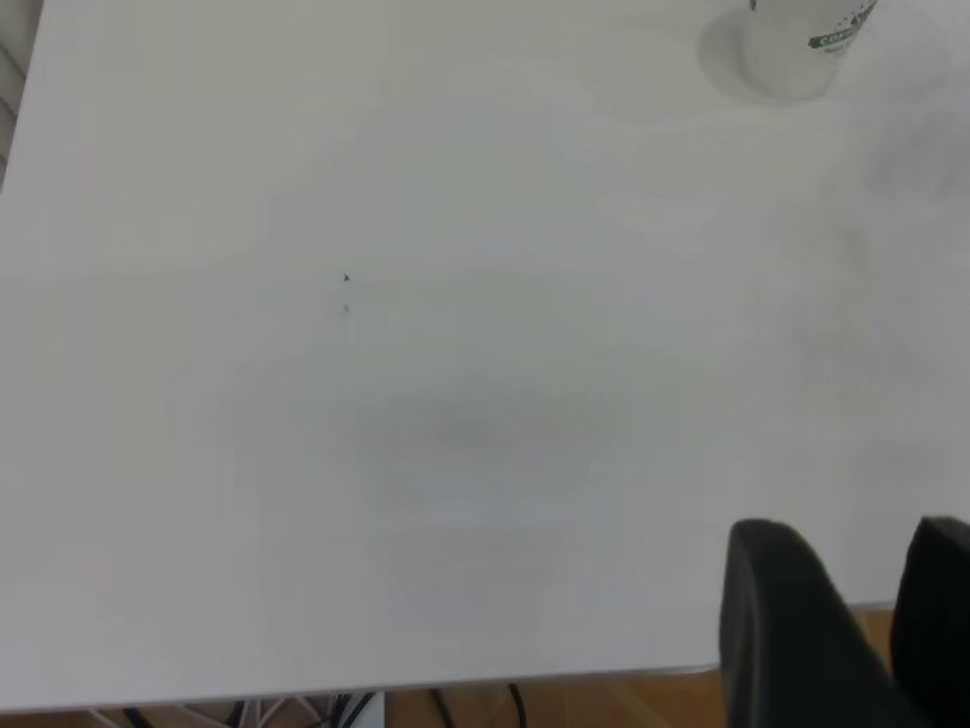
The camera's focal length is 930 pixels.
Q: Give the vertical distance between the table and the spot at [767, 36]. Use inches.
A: It's 1.7 inches up.
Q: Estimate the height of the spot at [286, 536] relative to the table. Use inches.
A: Its height is 0.0 inches.
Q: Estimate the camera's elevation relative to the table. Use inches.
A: The camera is at 19.0 inches.
